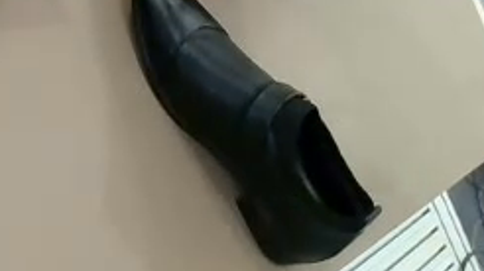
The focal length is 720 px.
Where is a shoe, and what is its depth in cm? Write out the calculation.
Location: (303, 205)
Opposite edges: (198, 142), (283, 84)
Size in pixels = √((283 − 198)² + (142 − 84)²) = 103 px
True size ≈ 8.2 cm
Depth = focal length × true size ÷ size in pixels = 720 × 8.2 ÷ 103 = 57.3 cm
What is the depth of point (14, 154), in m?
0.461
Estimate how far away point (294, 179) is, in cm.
52.8
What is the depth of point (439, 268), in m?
1.005
